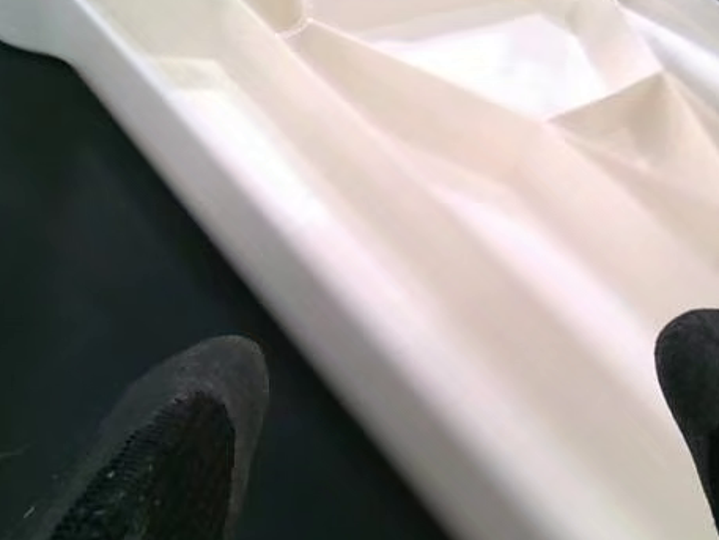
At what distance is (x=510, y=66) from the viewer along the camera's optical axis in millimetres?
299

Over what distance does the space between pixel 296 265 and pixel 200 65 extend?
118 mm

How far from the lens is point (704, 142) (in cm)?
25.5

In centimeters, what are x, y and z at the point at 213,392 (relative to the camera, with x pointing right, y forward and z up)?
(-1.8, 8.2, -1.5)

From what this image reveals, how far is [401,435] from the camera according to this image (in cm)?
15.4

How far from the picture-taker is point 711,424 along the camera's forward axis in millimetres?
80

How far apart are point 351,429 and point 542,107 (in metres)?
0.18

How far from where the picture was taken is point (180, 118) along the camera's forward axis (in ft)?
0.60

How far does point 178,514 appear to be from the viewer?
0.232 ft

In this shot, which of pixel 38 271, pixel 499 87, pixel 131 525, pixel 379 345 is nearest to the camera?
pixel 131 525

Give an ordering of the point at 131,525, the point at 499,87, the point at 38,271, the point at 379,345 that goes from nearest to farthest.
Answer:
1. the point at 131,525
2. the point at 379,345
3. the point at 38,271
4. the point at 499,87

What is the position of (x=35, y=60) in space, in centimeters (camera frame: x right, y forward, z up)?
(-11.9, 24.7, 7.7)

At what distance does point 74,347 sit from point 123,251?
35 millimetres

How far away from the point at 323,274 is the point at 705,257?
14.6cm

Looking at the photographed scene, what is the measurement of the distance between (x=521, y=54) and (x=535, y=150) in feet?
0.36

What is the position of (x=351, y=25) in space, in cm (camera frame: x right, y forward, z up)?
(-0.3, 27.2, 10.3)

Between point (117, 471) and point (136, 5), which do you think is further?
point (136, 5)

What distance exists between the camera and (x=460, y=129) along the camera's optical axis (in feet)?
0.74

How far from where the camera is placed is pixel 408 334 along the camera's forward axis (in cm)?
14.8

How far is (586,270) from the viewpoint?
0.656 ft

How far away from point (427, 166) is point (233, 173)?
0.07 meters

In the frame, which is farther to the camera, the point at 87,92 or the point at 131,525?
the point at 87,92
